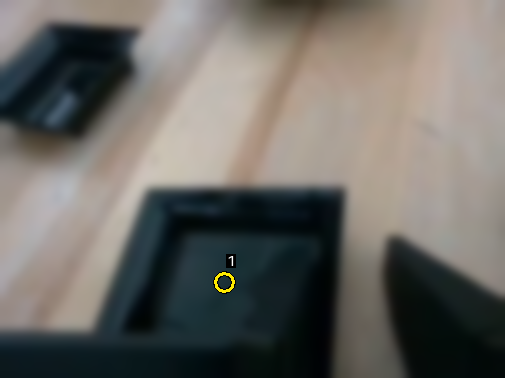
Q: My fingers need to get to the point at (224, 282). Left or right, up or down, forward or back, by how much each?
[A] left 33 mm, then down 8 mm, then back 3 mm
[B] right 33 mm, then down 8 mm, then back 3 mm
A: [A] left 33 mm, then down 8 mm, then back 3 mm
